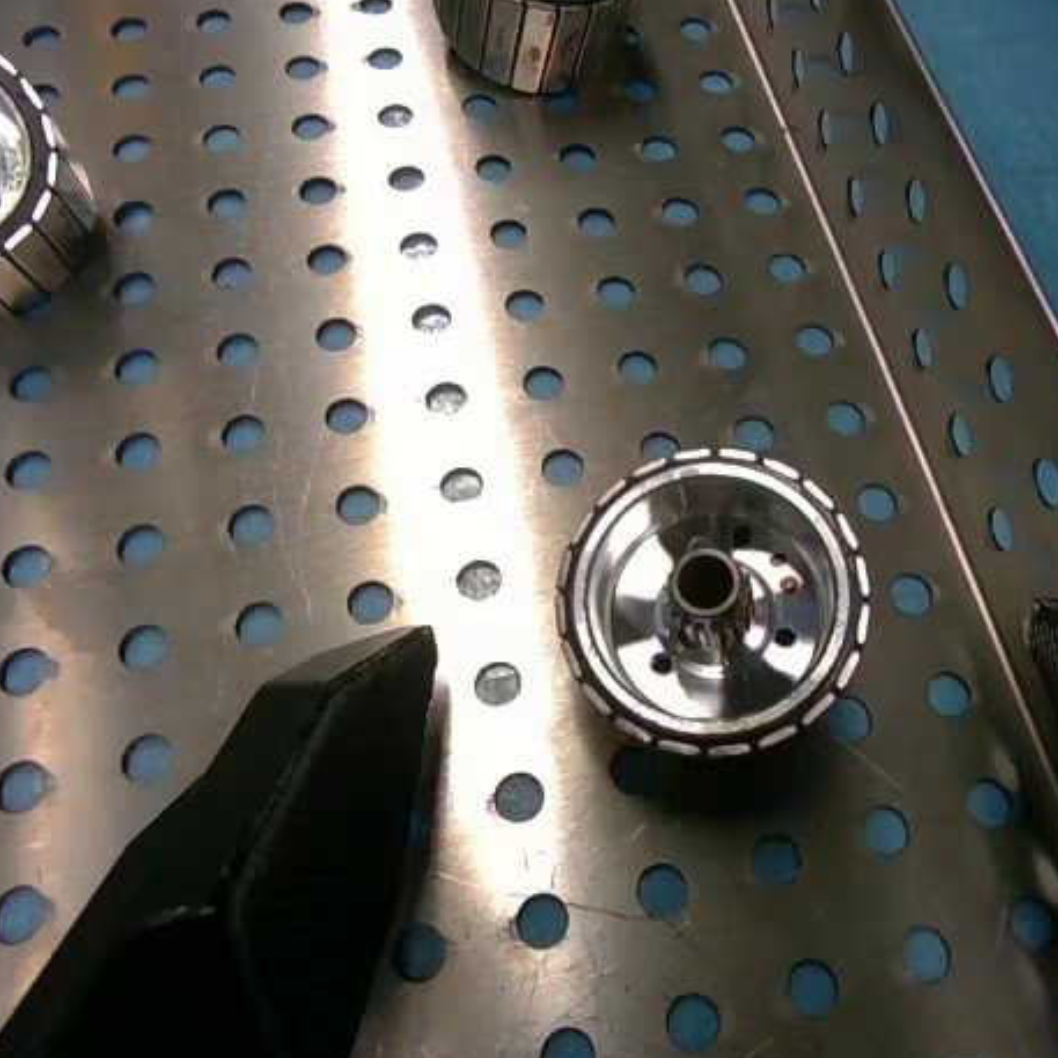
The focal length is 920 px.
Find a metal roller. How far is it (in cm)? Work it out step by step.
Position in the image: (533, 21)
Edges: (441, 25), (621, 25)
Apparent size = 621 − 441 = 180 px
True size ≈ 3.0 cm
Distance from the camera = focal length × true size ÷ apparent size = 920 × 3.0 ÷ 180 = 15.3 cm
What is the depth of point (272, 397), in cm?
13.0
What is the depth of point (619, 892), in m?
0.104
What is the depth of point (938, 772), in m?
0.112
